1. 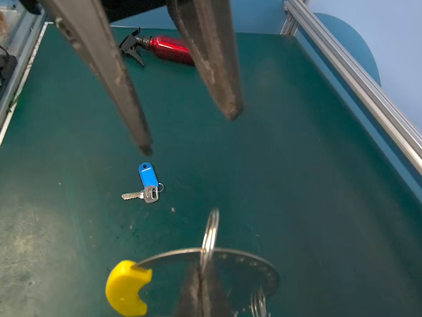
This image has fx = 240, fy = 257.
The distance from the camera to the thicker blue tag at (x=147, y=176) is 38 cm.
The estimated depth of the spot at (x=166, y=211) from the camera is 36 cm.
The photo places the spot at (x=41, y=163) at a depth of 36 cm.
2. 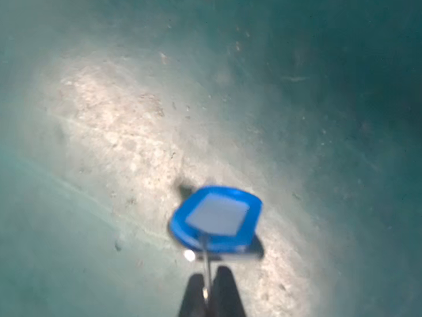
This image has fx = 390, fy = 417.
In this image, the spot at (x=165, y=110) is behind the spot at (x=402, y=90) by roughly 3 cm.
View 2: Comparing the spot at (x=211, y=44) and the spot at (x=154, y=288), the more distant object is the spot at (x=154, y=288).
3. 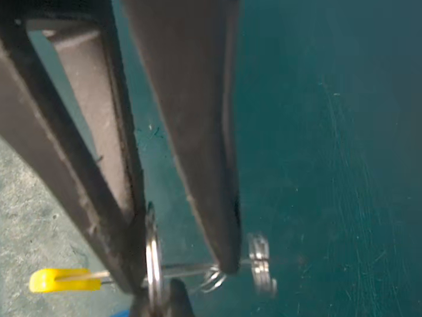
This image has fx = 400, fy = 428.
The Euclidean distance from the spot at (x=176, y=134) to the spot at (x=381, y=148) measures 35 cm.
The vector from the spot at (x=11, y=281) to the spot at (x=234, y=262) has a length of 34 cm.
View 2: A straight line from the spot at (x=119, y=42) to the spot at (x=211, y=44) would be 5 cm long.
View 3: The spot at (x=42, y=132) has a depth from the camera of 7 cm.
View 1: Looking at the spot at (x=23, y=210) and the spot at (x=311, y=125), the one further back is the spot at (x=311, y=125).
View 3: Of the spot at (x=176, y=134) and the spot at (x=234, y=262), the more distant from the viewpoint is the spot at (x=234, y=262).
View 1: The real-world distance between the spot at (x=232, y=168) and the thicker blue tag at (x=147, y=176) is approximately 15 cm.
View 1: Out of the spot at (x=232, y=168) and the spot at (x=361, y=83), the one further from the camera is the spot at (x=361, y=83).
